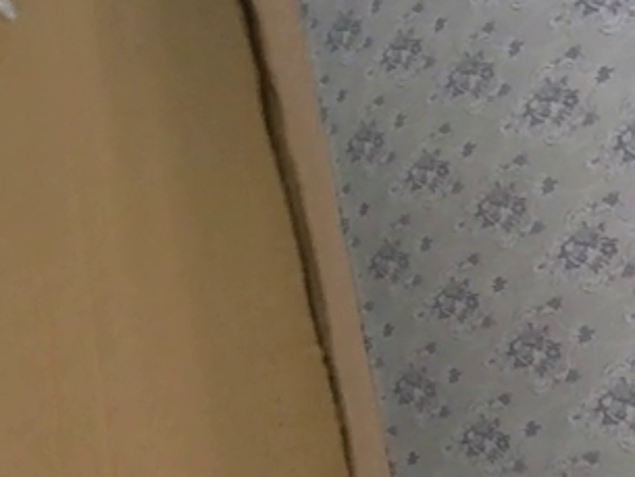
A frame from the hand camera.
In camera coordinates, pixel <390, 142> has a depth of 74.4 centimetres.
The scene depth at pixel <13, 375> is 36.3 centimetres.
Looking through the camera, pixel <594, 123> is about 58.4 centimetres away.
Straight-line distance, pixel <432, 434> to pixel <13, 375>: 40.0 centimetres.
